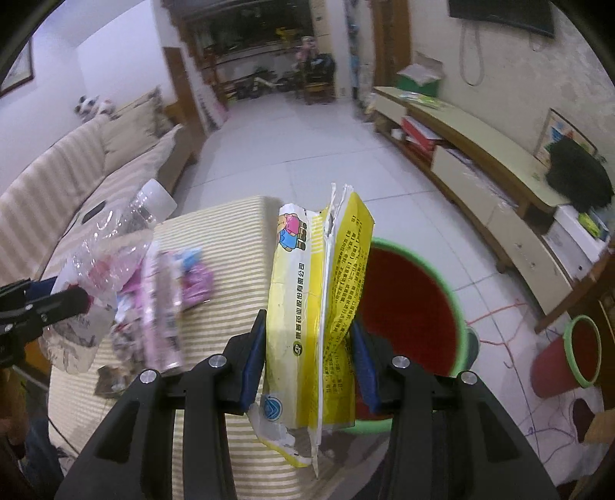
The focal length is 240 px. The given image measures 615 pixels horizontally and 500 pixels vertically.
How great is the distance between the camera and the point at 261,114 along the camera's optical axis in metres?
2.467

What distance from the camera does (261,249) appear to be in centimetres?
37.7

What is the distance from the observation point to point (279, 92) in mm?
3398

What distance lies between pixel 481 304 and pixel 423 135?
89.4 cm

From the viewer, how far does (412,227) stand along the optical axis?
97.7 cm

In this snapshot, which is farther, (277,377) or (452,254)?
(452,254)

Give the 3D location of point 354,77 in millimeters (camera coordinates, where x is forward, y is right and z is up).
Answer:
(2244, 585, 2230)

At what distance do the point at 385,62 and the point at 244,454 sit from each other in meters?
2.588

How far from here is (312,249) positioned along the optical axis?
10.8cm

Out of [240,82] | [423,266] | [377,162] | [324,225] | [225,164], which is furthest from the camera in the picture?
[240,82]

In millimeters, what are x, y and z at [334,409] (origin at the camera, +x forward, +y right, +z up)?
(86, 11, -64)

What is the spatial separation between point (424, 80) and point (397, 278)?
1611 millimetres

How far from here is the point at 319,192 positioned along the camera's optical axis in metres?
1.206

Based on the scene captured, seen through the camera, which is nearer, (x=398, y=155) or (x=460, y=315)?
(x=460, y=315)

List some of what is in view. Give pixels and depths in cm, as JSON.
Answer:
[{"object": "torn yellow foil packet", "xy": [319, 307], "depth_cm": 9.7}]

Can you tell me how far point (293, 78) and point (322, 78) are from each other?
1271 mm

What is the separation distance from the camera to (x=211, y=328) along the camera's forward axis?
0.294 metres

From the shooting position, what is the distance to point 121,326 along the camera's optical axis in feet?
0.807
